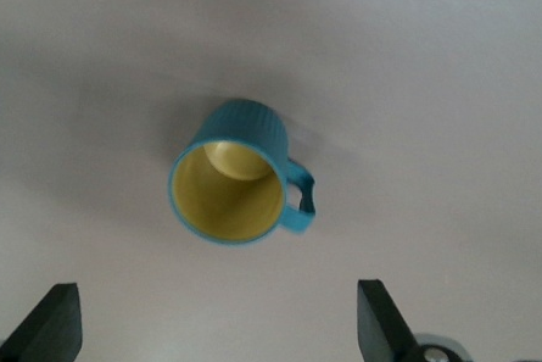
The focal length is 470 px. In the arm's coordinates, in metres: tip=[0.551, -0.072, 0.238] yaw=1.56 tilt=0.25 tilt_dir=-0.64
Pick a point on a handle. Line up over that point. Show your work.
Handle: at (294, 220)
Going straight down, the gripper lands at: (276, 101)
Offset right in the picture: about 0.020 m
Offset up in the picture: about -0.066 m
Picture right, in the arm's axes = (cos(yaw), sin(yaw)) = (cos(1.56), sin(1.56)) = (0.011, 1.000)
Picture up, in the arm's axes = (-sin(yaw), cos(yaw)) = (-1.000, 0.011)
Move = offset right * picture right + offset up * picture up = 0.020 * (0.011, 1.000) + (-0.066) * (-1.000, 0.011) = (0.066, 0.019) m
New position = tip + move = (0.551, -0.072) + (0.066, 0.019) = (0.617, -0.053) m
Distance to move = sqrt(0.066^2 + 0.019^2) = 0.069 m
Lined up before moving (within 0.02 m)? 0.069 >= 0.02, so no
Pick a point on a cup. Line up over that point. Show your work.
Cup: at (235, 171)
Going straight down, the gripper lands at: (276, 101)
Offset right in the picture: about -0.034 m
Offset up in the picture: about -0.063 m
Picture right, in the arm's axes = (cos(yaw), sin(yaw)) = (cos(1.56), sin(1.56)) = (0.011, 1.000)
Picture up, in the arm's axes = (-sin(yaw), cos(yaw)) = (-1.000, 0.011)
Move = offset right * picture right + offset up * picture up = -0.034 * (0.011, 1.000) + (-0.063) * (-1.000, 0.011) = (0.063, -0.035) m
New position = tip + move = (0.551, -0.072) + (0.063, -0.035) = (0.614, -0.107) m
Distance to move = sqrt(0.063^2 + (-0.035)^2) = 0.072 m
Lined up before moving (within 0.02 m)? 0.072 >= 0.02, so no
